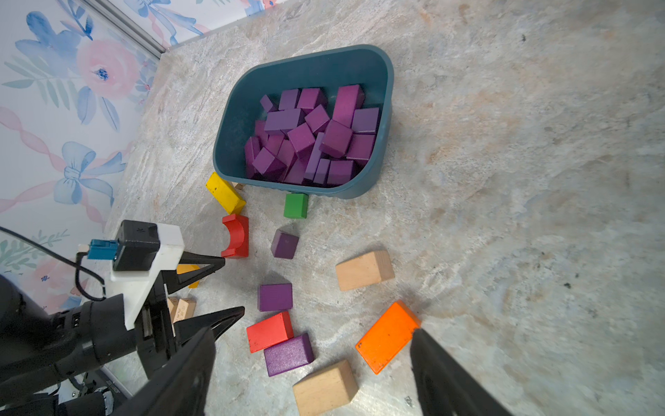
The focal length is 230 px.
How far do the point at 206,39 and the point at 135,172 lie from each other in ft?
1.180

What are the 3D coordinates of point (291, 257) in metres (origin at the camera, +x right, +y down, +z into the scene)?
(-0.036, 0.065, 0.327)

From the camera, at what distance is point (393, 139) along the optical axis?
0.976 feet

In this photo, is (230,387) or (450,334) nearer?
(450,334)

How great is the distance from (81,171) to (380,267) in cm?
76.4

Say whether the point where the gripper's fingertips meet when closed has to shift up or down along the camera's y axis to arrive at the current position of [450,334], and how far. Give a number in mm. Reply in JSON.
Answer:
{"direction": "down", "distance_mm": 65}

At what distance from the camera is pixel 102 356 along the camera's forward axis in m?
0.225

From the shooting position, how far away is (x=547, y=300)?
205 mm

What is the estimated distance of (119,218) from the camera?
58.7cm

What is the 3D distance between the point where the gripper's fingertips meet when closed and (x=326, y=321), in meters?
0.208

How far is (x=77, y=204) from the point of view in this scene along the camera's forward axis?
596mm

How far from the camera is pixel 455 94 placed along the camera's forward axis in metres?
0.274

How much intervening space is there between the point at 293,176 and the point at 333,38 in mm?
235

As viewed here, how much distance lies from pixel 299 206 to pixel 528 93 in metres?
0.281

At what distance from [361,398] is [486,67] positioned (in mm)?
372

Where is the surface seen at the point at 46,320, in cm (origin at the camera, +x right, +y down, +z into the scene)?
(-24.8, 9.7, 21.4)

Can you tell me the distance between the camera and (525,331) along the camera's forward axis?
0.207m

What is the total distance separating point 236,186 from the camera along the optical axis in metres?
0.393

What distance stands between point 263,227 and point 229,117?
16.4cm

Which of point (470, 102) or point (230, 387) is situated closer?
point (470, 102)

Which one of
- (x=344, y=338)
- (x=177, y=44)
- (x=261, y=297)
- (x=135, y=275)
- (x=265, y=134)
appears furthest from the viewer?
(x=177, y=44)

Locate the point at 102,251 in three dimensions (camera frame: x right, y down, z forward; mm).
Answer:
(-184, 35, 200)

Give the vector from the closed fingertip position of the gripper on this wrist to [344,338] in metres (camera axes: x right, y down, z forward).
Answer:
(0.031, 0.093, 0.179)

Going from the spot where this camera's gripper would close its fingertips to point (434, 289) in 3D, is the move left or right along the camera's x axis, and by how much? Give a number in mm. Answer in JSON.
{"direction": "right", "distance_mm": 122}

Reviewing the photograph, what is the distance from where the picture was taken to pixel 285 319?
0.302 meters

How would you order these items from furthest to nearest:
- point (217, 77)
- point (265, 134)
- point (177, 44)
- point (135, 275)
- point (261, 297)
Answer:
point (177, 44), point (217, 77), point (265, 134), point (261, 297), point (135, 275)

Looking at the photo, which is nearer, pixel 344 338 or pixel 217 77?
pixel 344 338
